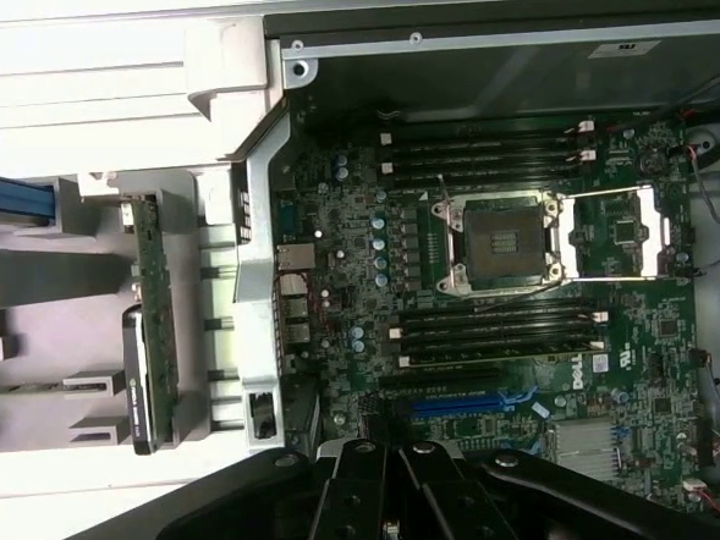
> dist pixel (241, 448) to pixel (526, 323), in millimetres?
~237 millimetres.
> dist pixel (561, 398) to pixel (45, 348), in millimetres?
~392 millimetres.
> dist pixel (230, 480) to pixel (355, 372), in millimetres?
~263 millimetres.
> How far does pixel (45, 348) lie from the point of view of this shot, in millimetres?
~362 millimetres.
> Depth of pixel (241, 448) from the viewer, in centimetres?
~37 centimetres.
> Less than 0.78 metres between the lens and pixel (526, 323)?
Yes.
